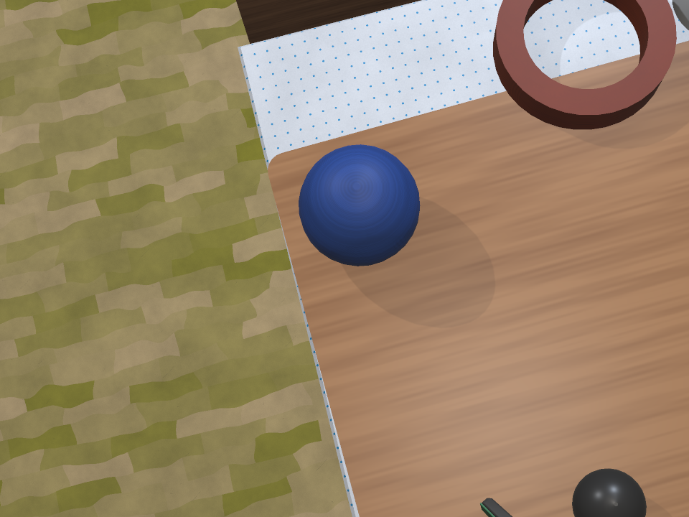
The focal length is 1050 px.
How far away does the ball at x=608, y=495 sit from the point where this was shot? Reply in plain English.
The estimated depth of the ball at x=608, y=495 from the camera is 56.4 centimeters.

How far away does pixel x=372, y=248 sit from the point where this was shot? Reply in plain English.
The estimated depth of pixel x=372, y=248 from the camera is 59.2 centimeters.

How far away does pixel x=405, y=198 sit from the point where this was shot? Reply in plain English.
The estimated depth of pixel x=405, y=198 from the camera is 59.2 centimeters.

